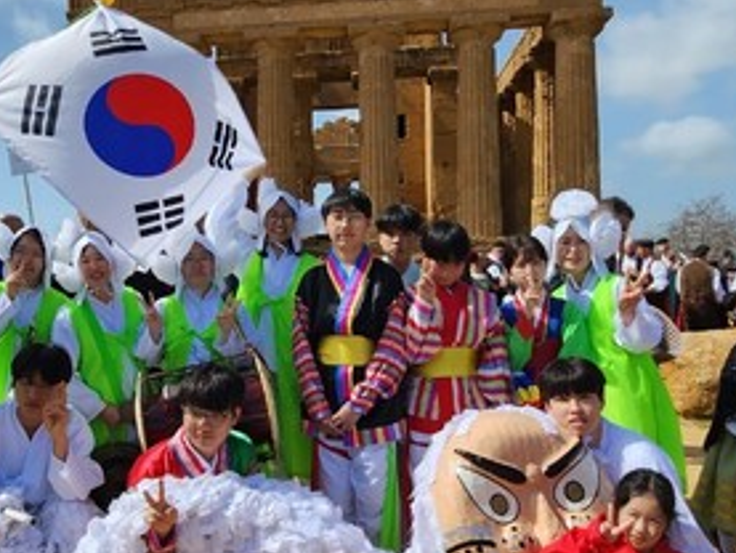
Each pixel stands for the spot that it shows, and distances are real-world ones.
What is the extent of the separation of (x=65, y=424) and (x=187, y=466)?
67 cm

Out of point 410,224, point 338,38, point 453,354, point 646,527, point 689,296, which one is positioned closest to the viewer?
point 646,527

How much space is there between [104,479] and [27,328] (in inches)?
42.8

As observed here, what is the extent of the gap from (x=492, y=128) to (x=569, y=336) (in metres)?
19.1

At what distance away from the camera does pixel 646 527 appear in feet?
9.29

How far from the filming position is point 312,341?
14.0 ft

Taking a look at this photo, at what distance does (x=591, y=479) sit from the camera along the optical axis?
305 cm

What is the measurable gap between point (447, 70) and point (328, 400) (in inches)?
995

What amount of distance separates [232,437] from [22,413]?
3.37 feet

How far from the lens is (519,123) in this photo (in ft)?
100

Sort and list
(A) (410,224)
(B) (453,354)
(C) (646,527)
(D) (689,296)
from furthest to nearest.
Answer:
(D) (689,296) > (A) (410,224) > (B) (453,354) > (C) (646,527)

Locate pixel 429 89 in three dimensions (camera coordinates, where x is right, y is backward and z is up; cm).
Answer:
(228, -3084, 729)

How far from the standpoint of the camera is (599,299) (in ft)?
14.5

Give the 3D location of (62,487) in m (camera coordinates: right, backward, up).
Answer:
(-1.41, -3.41, -0.97)

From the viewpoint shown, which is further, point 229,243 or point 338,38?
point 338,38

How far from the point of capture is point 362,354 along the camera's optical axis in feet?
13.5

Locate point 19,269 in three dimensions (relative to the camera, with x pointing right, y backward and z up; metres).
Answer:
(-1.99, -4.24, 0.04)

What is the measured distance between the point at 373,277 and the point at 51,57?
208 centimetres

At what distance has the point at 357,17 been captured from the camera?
23.1 m

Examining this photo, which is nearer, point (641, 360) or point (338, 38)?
point (641, 360)

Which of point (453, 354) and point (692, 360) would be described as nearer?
point (453, 354)

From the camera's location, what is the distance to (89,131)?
3931 millimetres

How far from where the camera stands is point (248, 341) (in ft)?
14.7
